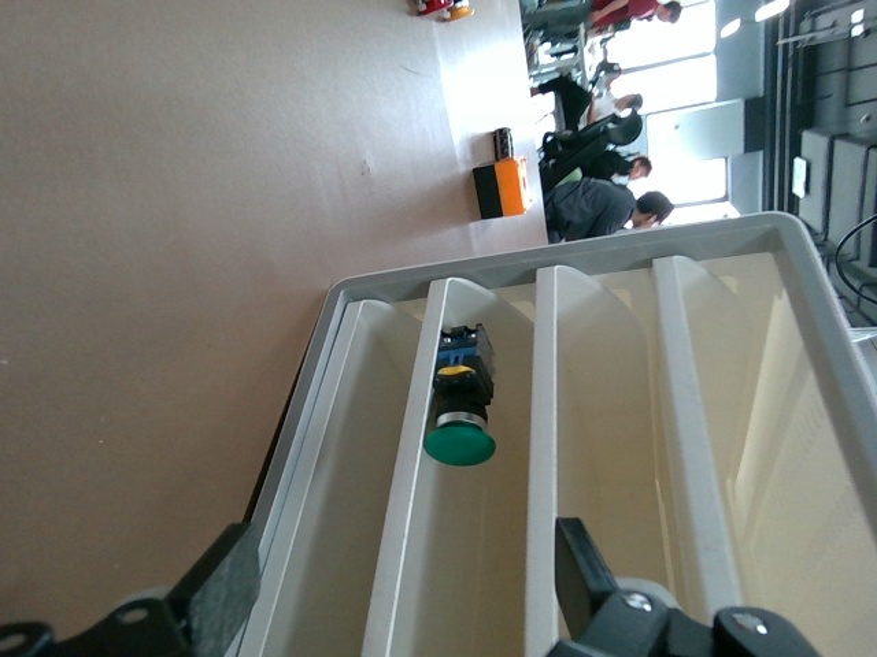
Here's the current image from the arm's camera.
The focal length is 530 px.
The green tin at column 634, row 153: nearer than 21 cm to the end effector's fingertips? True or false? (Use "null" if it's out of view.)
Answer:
null
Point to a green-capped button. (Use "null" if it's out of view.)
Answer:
column 459, row 441
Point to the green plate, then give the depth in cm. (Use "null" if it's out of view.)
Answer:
null
